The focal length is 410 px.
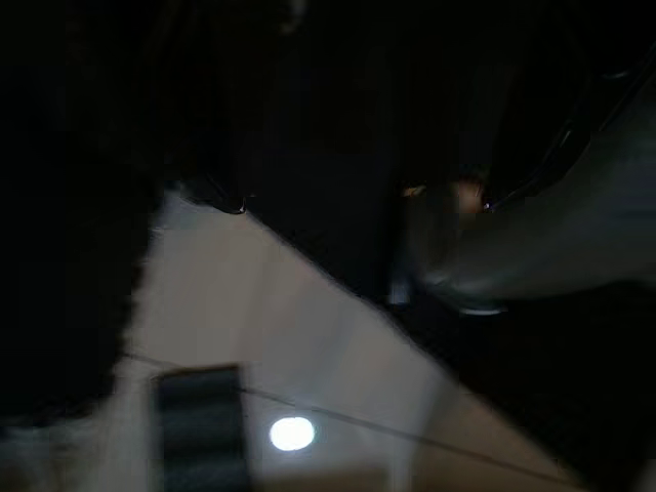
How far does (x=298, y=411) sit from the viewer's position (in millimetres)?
598

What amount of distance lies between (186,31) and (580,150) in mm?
75

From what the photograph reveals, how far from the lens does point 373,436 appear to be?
0.598 m

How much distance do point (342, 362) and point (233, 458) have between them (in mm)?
205

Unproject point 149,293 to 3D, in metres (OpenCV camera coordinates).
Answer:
(-0.270, 0.061, 0.611)

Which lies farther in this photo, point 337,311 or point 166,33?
point 337,311

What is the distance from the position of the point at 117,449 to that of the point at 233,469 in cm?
16.6

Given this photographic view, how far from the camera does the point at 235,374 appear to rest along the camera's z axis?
1.956 ft

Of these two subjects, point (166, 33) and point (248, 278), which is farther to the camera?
point (248, 278)

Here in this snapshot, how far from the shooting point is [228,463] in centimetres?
56.7

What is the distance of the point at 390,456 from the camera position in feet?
1.952

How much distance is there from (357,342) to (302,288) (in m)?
0.116

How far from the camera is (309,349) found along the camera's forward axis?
610 millimetres

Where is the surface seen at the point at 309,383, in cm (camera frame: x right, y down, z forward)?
(-2.8, 19.4, 60.4)

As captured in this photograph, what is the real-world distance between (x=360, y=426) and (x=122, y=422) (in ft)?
1.118

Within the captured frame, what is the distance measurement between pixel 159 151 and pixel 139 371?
0.603m

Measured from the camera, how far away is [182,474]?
1.840ft

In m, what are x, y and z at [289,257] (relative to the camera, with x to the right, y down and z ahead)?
(-0.059, 0.007, 0.624)

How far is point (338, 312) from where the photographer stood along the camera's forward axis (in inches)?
24.30

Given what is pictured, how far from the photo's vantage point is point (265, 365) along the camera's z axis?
60.5cm
